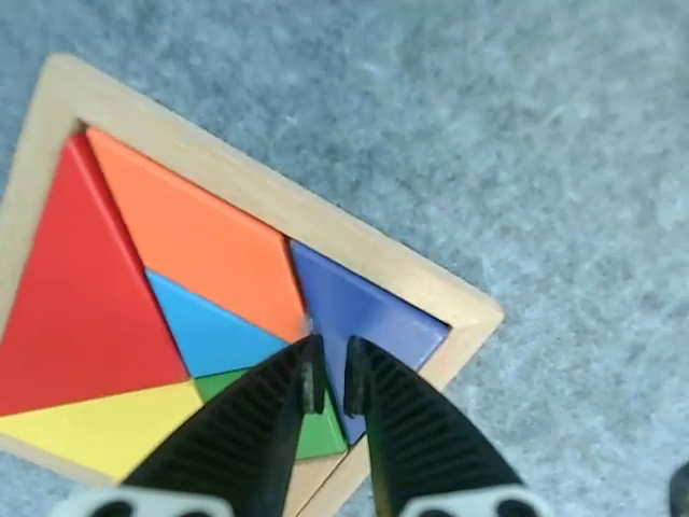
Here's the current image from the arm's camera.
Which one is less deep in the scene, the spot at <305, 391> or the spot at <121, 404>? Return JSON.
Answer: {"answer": "spot at <305, 391>"}
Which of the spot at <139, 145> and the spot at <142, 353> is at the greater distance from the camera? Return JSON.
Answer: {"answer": "spot at <142, 353>"}
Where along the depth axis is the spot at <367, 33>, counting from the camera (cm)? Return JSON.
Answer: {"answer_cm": 10.6}
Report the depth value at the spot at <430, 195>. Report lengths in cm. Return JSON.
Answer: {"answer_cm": 12.1}
